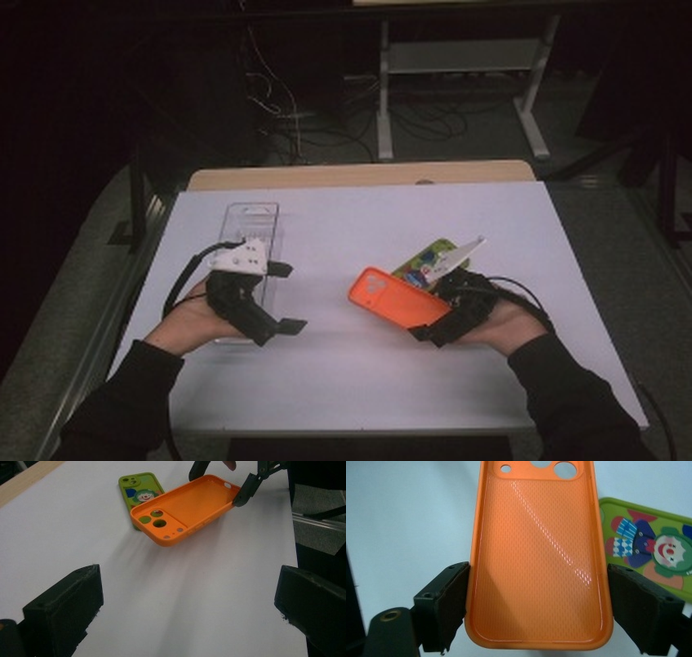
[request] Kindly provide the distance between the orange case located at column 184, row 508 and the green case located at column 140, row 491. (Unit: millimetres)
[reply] 137
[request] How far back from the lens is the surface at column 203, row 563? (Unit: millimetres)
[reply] 257
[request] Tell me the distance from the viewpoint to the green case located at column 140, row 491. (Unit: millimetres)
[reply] 334
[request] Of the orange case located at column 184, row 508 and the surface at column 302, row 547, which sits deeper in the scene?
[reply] surface at column 302, row 547
